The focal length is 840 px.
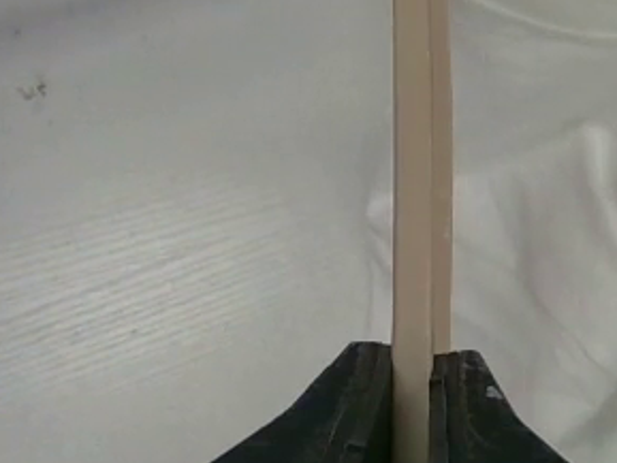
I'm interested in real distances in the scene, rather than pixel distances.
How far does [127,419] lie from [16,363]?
61 millimetres

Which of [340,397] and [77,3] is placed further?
[77,3]

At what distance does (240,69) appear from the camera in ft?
1.589

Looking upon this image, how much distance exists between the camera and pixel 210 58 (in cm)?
48.6

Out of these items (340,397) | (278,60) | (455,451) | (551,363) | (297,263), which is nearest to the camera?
(455,451)

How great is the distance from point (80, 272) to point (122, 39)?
0.134 meters

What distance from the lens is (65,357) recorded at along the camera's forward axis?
0.435 meters

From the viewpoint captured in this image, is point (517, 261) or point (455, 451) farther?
point (517, 261)

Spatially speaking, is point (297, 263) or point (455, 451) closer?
point (455, 451)

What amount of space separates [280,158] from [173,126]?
0.060m

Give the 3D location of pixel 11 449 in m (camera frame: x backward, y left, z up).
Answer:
(-0.421, 0.141, -0.105)

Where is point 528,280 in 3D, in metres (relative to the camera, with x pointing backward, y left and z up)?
(-0.427, -0.115, -0.026)

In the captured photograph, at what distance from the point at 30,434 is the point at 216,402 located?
8.8 cm

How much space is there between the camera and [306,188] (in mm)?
463

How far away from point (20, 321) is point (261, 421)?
130mm

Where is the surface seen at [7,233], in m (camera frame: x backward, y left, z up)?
(-0.454, 0.151, -0.002)

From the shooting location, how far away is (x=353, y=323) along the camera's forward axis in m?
0.440

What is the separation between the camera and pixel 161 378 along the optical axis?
0.431 meters

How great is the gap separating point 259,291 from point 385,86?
0.139 metres

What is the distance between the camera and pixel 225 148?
470 millimetres

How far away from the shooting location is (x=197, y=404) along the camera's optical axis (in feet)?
1.403

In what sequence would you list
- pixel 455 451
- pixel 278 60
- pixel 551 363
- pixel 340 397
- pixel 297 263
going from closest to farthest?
pixel 455 451 → pixel 340 397 → pixel 551 363 → pixel 297 263 → pixel 278 60

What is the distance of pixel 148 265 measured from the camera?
449 millimetres
